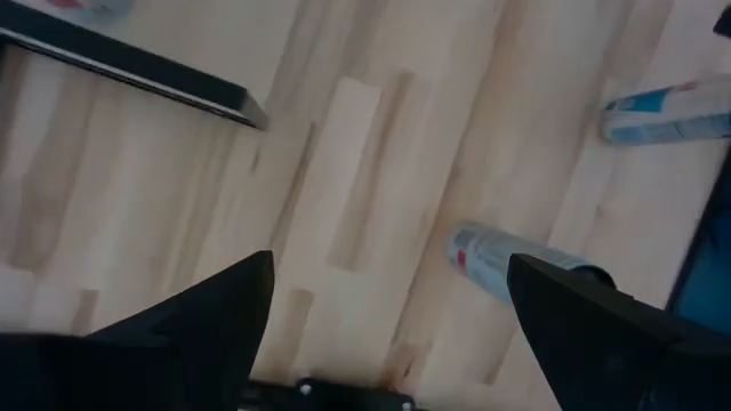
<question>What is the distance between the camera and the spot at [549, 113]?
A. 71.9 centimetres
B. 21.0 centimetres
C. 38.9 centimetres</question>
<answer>C</answer>
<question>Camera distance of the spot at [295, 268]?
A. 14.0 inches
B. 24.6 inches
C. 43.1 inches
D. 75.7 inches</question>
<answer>A</answer>
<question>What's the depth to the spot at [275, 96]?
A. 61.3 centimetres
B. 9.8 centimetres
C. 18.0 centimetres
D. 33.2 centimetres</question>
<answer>D</answer>
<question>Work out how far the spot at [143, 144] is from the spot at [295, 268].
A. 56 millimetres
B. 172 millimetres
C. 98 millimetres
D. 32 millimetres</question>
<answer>B</answer>
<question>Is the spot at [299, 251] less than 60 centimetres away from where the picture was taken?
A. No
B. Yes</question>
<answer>B</answer>
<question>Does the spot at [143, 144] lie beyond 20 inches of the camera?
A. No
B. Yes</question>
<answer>A</answer>
